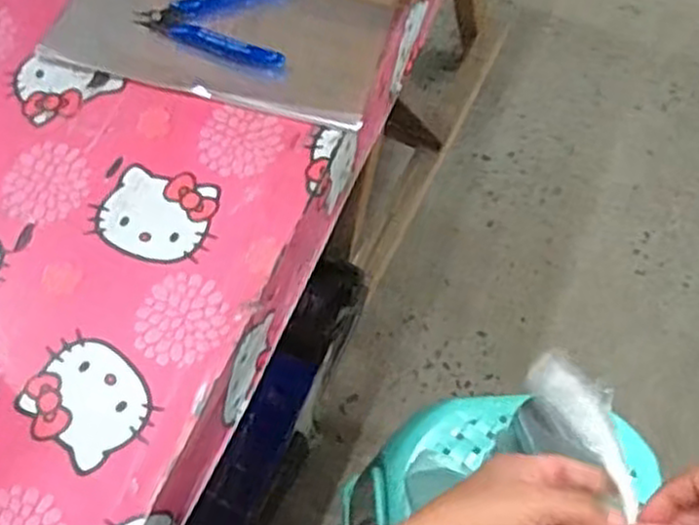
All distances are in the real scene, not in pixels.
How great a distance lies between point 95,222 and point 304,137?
0.165 metres

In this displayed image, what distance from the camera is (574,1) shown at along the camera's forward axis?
5.870ft

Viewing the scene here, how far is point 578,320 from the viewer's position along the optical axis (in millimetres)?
1401

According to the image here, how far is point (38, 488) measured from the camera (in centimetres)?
44.9

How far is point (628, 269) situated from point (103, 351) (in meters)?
1.182

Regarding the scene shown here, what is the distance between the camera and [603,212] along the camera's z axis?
1.503 metres

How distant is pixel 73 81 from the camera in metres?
0.594

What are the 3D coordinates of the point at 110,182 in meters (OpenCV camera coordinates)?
(-0.175, -0.054, 0.555)

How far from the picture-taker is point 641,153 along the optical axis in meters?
1.575

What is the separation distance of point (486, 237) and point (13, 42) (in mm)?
1039

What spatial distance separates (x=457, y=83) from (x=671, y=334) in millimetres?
609

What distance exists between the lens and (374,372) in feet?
4.452

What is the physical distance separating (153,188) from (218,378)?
154 millimetres

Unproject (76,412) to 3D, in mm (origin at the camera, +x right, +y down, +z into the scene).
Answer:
(-177, 100, 473)

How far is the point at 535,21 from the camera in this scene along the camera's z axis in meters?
1.748

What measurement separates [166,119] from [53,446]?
0.257 metres

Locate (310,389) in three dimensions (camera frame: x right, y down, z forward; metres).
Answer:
(-0.056, 0.187, 1.041)

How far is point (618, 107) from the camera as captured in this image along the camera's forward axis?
5.361ft
